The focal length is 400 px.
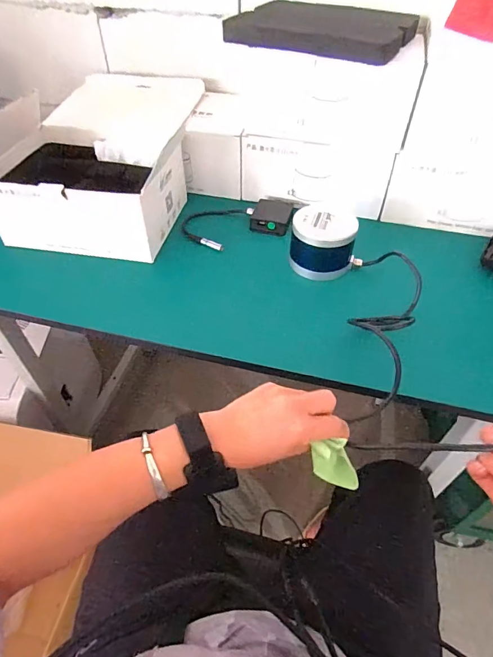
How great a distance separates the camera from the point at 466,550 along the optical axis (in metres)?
0.982

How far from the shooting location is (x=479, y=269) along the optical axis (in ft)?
2.156

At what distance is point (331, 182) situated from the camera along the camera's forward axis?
0.726 metres

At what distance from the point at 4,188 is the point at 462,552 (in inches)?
48.72

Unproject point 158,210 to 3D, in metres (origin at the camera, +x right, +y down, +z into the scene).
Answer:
(-0.142, -0.192, 0.651)

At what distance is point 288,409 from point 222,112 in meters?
0.614

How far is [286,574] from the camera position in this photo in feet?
1.787

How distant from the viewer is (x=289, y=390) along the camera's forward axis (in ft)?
1.219

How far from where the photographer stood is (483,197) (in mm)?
663

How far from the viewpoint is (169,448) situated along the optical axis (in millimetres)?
350

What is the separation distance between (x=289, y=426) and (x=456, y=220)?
0.559 meters

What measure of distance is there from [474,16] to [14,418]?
1069 millimetres

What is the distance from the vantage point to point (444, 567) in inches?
39.82

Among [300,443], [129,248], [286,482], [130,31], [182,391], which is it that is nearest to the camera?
[300,443]

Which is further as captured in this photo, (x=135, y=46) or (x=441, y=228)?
(x=135, y=46)

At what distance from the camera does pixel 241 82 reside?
790 millimetres

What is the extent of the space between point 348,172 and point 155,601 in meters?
0.710

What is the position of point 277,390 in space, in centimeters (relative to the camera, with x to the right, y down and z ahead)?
(2.9, 5.8, 37.3)

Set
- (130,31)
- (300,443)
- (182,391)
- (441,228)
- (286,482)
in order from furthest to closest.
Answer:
(182,391) > (286,482) > (130,31) > (441,228) > (300,443)

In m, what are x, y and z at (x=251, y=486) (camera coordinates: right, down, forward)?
(0.016, 0.460, 1.167)

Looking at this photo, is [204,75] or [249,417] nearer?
[249,417]

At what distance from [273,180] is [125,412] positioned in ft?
2.859
